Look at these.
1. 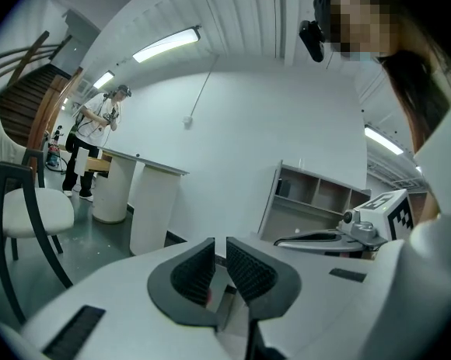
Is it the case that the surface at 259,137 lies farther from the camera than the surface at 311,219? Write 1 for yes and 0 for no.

1

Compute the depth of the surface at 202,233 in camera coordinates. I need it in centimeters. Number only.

103.6

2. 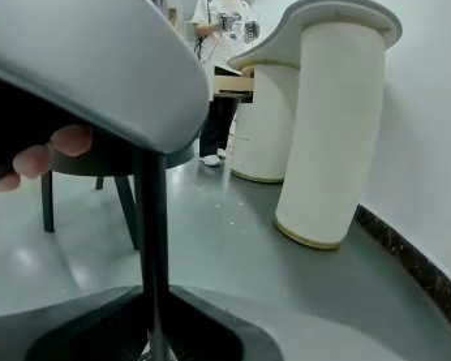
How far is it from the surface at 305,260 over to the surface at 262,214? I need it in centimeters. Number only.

30.1

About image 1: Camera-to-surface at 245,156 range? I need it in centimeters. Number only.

103.3

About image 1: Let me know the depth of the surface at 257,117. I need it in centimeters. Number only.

105.2

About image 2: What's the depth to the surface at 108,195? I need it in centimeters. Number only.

79.2

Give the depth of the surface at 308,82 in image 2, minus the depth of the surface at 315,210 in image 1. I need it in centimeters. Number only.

-17.6

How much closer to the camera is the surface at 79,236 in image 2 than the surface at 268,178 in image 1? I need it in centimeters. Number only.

48.1

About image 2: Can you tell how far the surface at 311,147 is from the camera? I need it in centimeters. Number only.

65.1

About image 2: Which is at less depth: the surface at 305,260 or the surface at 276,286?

surface at 276,286

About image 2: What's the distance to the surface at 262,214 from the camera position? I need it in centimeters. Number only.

88.8

